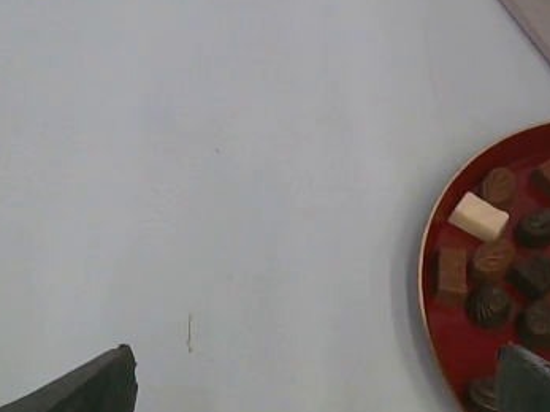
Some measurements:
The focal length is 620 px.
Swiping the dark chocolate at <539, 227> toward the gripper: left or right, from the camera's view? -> Left
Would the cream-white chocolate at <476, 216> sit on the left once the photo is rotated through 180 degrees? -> Yes
